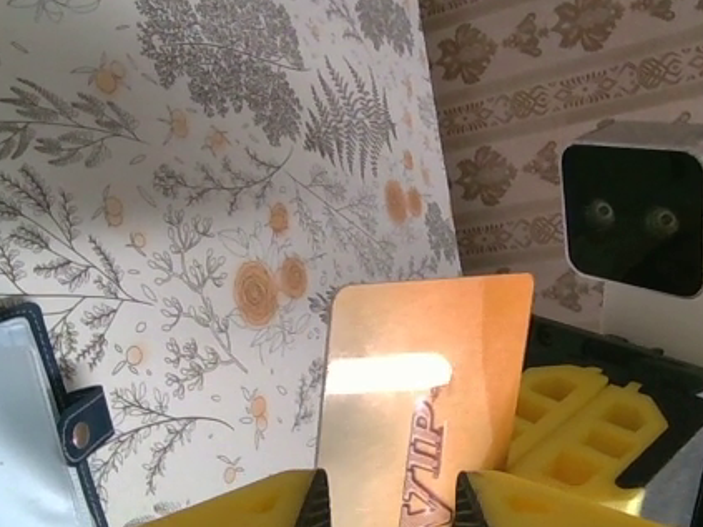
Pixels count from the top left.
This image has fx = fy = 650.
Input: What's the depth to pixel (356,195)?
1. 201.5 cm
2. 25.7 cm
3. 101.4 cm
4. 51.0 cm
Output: 4.
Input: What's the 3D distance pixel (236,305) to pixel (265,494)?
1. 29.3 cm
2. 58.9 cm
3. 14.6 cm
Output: 1.
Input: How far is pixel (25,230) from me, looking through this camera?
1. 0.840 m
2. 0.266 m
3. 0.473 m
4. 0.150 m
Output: 2.
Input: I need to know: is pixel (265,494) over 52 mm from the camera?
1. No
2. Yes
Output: 2.
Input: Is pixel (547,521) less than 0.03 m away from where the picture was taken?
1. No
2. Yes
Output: 1.
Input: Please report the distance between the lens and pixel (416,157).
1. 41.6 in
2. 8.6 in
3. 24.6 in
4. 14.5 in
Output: 3.
